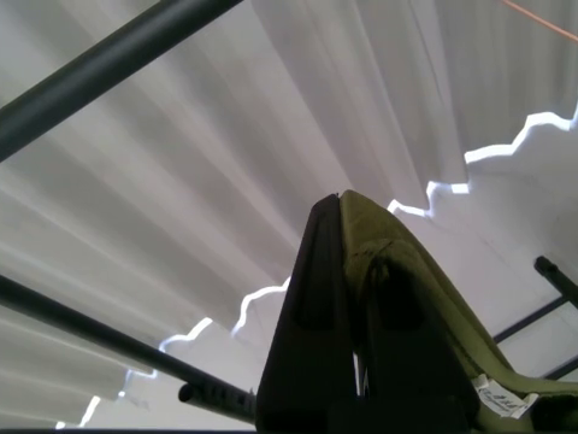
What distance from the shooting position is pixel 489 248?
1.20 m

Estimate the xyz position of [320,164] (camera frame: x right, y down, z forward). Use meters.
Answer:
(0.101, -0.159, 1.173)

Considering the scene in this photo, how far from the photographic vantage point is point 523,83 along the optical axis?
1.22 metres

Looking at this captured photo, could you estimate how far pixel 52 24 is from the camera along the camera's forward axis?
2.439ft

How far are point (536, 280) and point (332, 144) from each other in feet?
2.35

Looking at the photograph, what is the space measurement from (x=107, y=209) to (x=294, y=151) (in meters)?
0.53

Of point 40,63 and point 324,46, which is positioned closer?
point 40,63

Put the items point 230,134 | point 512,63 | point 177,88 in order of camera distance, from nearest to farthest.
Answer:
point 177,88 → point 230,134 → point 512,63

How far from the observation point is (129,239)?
1.12m

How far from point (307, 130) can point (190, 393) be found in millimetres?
748

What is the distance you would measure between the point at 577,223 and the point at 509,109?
0.43 meters

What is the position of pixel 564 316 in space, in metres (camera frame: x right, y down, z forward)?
(0.750, 0.271, 1.001)

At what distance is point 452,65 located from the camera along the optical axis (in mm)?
1079

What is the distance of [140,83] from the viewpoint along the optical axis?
0.86 meters

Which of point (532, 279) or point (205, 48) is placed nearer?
point (205, 48)

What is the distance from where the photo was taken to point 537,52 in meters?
1.16

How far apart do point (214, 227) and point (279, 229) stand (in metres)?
0.22

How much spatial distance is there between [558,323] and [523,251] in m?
0.24

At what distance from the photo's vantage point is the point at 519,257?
1.14 meters

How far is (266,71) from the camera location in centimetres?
93.3

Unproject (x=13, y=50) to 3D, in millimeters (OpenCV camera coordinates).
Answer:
(-516, -314, 750)

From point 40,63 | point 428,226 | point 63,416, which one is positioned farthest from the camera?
point 63,416
